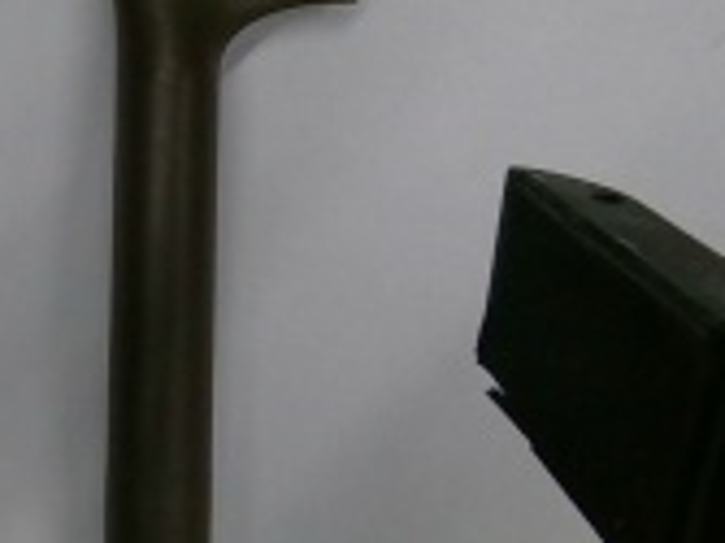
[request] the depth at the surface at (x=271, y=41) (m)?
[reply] around 0.180 meters
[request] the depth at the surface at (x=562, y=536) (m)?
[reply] around 0.200 meters
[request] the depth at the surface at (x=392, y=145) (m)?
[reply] around 0.187 meters
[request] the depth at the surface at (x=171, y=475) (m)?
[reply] around 0.161 meters
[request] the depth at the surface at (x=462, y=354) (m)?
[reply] around 0.193 meters
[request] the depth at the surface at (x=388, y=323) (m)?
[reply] around 0.189 meters
